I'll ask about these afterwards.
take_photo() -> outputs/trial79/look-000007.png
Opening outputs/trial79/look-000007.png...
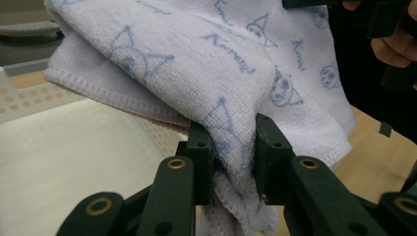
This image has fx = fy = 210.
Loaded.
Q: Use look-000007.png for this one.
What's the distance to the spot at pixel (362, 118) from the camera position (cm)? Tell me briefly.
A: Maybe 47.1 cm.
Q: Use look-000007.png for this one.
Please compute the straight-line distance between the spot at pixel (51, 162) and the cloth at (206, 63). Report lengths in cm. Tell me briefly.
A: Just about 30.5 cm.
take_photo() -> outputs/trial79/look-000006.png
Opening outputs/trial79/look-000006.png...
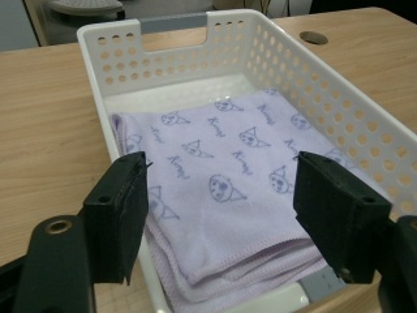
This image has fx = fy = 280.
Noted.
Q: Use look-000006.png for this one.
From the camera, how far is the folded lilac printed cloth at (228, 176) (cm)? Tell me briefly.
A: Close to 22.1 cm.
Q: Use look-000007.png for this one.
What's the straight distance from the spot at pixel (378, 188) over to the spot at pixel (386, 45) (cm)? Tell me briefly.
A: Approximately 25.3 cm.
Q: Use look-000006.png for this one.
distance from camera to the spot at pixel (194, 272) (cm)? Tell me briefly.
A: Estimated at 16.9 cm.
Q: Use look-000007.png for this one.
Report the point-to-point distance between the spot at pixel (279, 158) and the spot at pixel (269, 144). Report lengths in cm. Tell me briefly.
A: That's roughly 0.6 cm.
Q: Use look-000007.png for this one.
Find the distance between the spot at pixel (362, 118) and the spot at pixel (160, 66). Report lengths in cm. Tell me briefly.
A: approx 53.2 cm
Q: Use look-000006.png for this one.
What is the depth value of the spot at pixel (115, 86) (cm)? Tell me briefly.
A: It's about 32.1 cm away.
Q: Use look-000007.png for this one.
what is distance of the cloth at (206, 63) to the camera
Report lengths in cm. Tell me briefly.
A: The camera is 8.8 cm from the cloth at (206, 63).
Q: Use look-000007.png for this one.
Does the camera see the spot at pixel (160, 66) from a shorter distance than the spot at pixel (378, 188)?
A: yes
